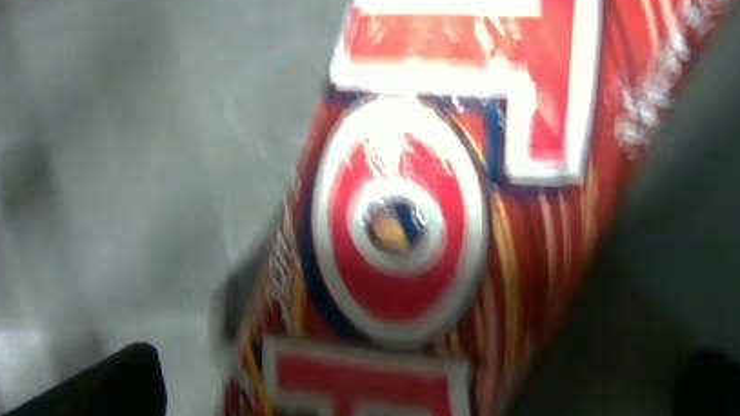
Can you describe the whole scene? A shiny, mostly red wrapper with big red letters outlined in white runs diagonally through a blurry close-up. Behind it is a grey background, with a darker area on the right. Dark shapes that are probably the gripper's fingers show at the lower left and lower right edges.
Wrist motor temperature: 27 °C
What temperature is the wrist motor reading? The wrist motor is reading 27 °C.
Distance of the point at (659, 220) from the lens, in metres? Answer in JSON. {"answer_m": 0.087}
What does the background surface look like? It is a blurry grey surface with some lighter and darker patches.
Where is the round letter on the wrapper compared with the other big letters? The round letter is between two other big letters, which are only partly in view.
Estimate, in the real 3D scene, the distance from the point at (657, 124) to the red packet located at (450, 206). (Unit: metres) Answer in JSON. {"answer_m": 0.028}
